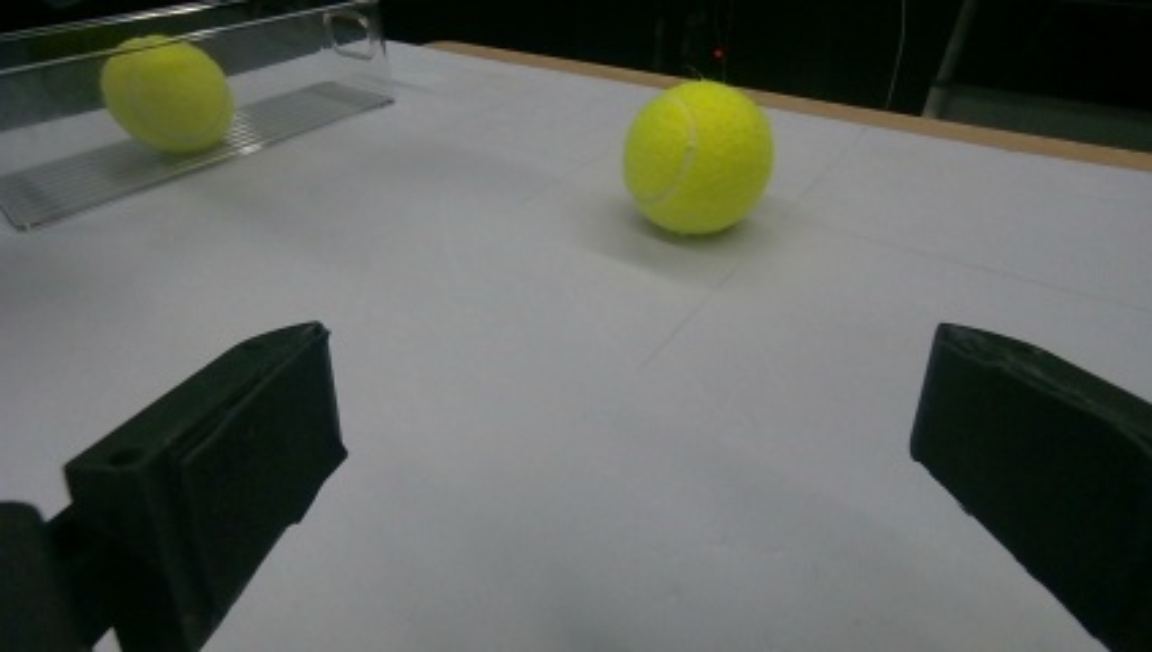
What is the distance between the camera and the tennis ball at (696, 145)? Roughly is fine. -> 9in
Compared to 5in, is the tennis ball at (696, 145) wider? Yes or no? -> No
